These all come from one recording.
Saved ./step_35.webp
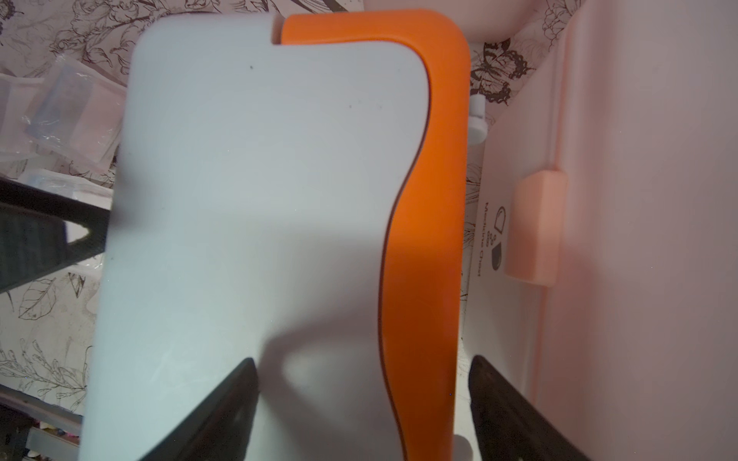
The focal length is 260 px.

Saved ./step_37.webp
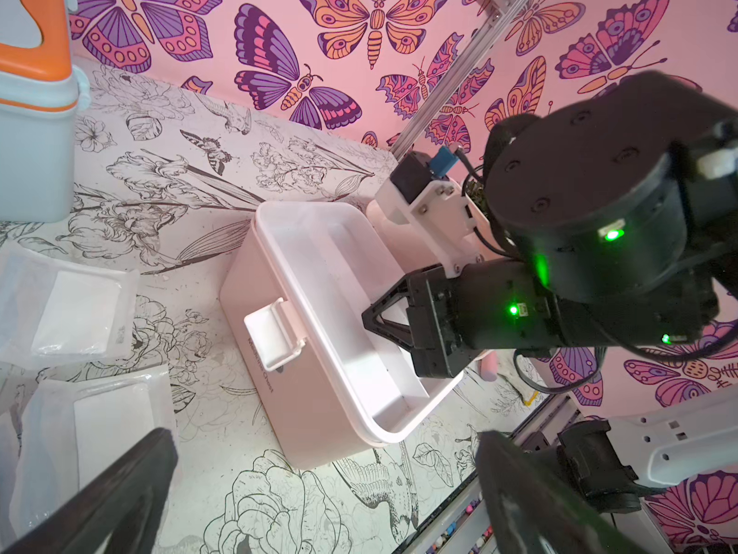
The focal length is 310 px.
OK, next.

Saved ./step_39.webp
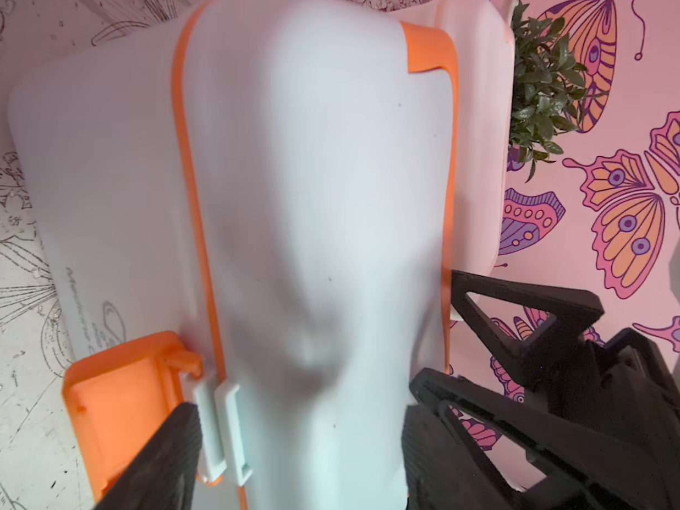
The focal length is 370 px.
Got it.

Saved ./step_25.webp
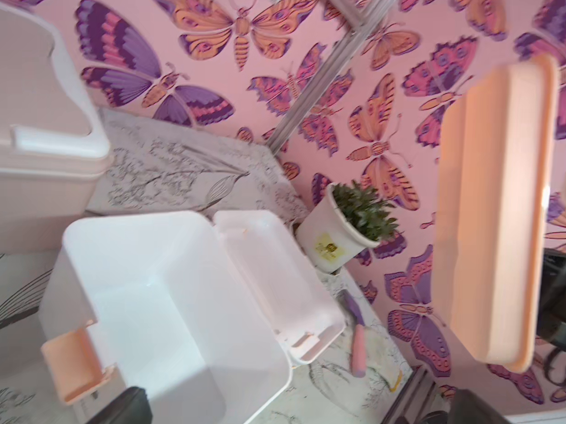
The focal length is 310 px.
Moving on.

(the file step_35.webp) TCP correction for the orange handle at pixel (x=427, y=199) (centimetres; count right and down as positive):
(2.2, -5.5)
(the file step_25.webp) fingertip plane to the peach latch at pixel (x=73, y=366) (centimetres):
9.6
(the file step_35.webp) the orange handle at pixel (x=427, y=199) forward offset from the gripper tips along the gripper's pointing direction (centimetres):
2.3
